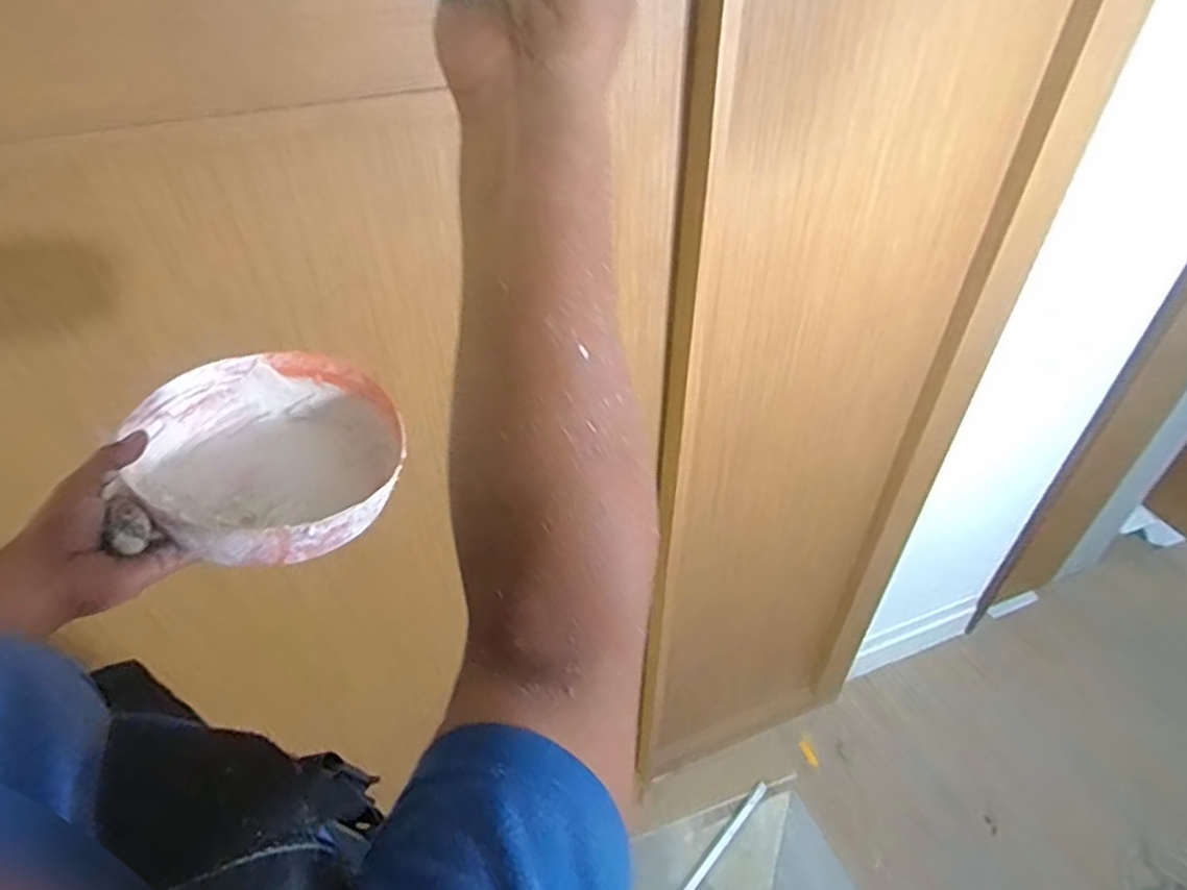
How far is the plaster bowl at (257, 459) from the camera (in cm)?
58.1
